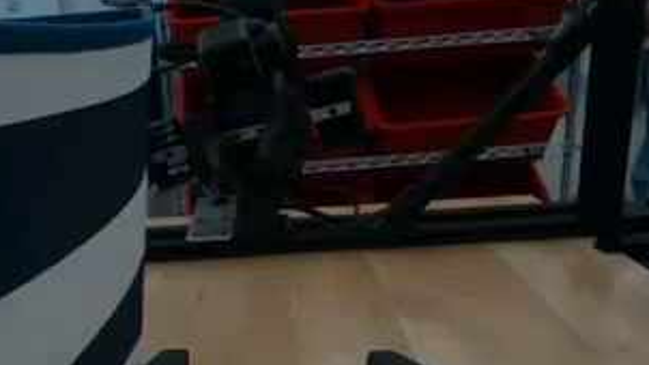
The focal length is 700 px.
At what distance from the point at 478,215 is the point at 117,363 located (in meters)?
0.507

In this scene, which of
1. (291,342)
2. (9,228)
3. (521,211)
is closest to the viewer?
(9,228)

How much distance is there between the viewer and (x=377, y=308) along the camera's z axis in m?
0.614

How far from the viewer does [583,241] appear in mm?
783

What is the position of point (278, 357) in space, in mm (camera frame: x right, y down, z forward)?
(-36, 135, 525)

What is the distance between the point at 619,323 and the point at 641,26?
12.35 inches

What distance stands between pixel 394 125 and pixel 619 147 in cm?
130.9

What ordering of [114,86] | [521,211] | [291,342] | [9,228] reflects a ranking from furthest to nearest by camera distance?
1. [521,211]
2. [291,342]
3. [114,86]
4. [9,228]

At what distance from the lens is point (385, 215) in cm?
79.0

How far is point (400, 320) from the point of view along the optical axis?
586mm

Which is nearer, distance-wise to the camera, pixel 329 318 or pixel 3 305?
pixel 3 305

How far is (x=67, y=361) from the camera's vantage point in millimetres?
350

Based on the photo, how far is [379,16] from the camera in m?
2.046

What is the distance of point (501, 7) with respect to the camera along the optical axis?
2086 millimetres

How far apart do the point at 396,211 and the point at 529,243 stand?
0.144m

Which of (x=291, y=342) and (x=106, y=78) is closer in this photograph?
(x=106, y=78)

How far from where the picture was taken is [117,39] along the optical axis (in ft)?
1.096

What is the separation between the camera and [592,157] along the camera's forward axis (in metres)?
0.777

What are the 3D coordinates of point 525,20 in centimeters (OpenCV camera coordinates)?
(54.8, -44.4, 210.5)

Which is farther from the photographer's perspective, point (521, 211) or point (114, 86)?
point (521, 211)

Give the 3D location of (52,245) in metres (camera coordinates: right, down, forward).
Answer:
(-0.126, 0.029, 0.308)

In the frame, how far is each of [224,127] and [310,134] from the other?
0.073m

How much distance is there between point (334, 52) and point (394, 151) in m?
0.330
